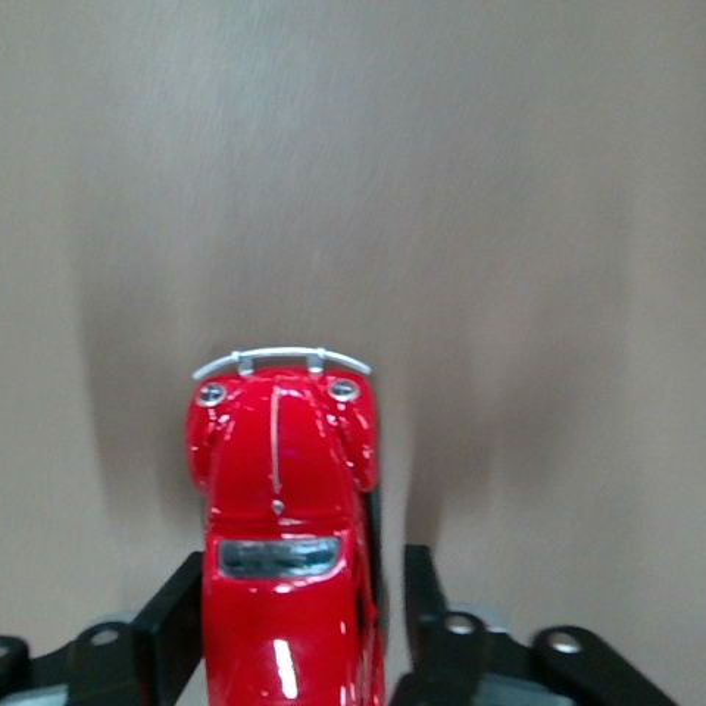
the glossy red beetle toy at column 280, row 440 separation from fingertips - 5.9 centimetres
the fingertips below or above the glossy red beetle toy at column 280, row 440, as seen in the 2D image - below
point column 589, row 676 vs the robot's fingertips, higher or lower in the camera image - lower
